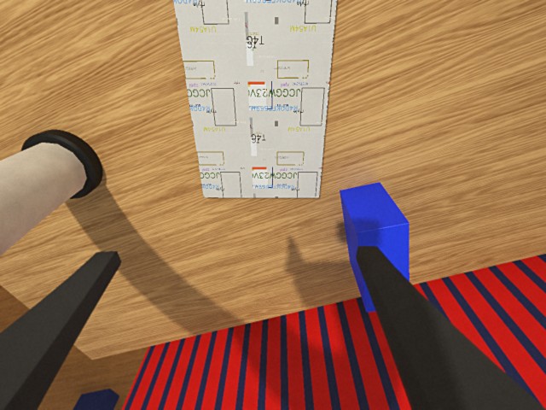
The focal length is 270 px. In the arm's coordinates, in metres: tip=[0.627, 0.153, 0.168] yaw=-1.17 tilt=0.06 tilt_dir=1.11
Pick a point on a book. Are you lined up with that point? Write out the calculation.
Book: at (258, 92)
Spot straight below the gripper: (267, 102)
Offset right in the image ≈ -0.010 m
Offset up in the image ≈ 0.011 m
Image right, in the arm's axes = (cos(yaw), sin(yaw)) = (cos(-1.17), sin(-1.17)) = (0.390, -0.921)
Image up, in the arm's axes = (-sin(yaw), cos(yaw)) = (0.921, 0.390)
Move = offset right × image right + offset up × image up = -0.010 × (0.390, -0.921) + 0.011 × (0.921, 0.390) = (0.006, 0.014) m
Goal = tip + move = (0.627, 0.153) + (0.006, 0.014) = (0.633, 0.167) m
Distance to move = √(0.006² + 0.014²) = 0.015 m
Lined up (within 0.02 m)? 0.015 < 0.02, so yes
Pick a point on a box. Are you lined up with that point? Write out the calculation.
Box: at (374, 230)
Spot straight below the gripper: (267, 102)
Offset right in the image ≈ 0.115 m
Offset up in the image ≈ -0.115 m
Image right, in the arm's axes = (cos(yaw), sin(yaw)) = (cos(-1.17), sin(-1.17)) = (0.390, -0.921)
Image up, in the arm's axes = (-sin(yaw), cos(yaw)) = (0.921, 0.390)
Move = offset right × image right + offset up × image up = 0.115 × (0.390, -0.921) + (-0.115) × (0.921, 0.390) = (-0.061, -0.151) m
Goal = tip + move = (0.627, 0.153) + (-0.061, -0.151) = (0.566, 0.002) m
Distance to move = √((-0.061)² + (-0.151)²) = 0.163 m
Lined up (within 0.02 m)? 0.163 ≥ 0.02, so no
